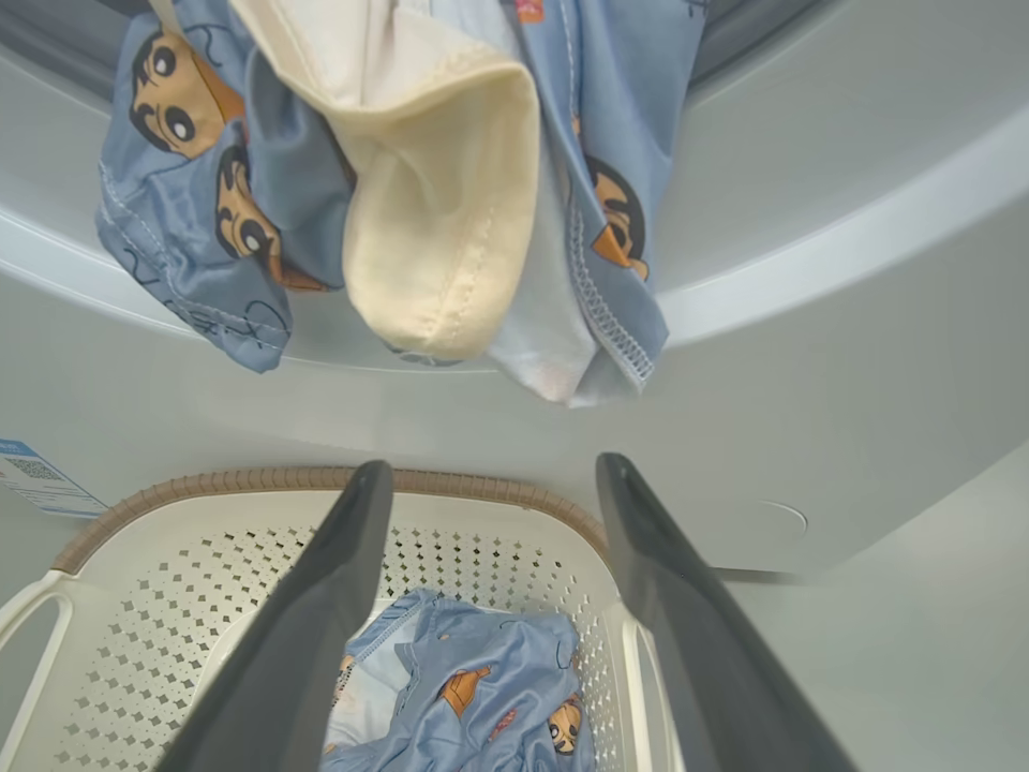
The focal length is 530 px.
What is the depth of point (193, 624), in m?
0.334
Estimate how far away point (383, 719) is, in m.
0.309
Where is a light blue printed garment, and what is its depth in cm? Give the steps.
Location: (219, 239)
Edges: (118, 68), (300, 289)
Apparent span = √((300 − 118)² + (289 − 68)²) = 286 px
Real span ≈ 7.8 cm
Depth = focal length × real span / apparent span = 530 × 7.8 / 286 = 14.5 cm
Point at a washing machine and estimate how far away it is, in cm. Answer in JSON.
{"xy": [914, 223], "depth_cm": 16.2}
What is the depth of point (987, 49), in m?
0.126
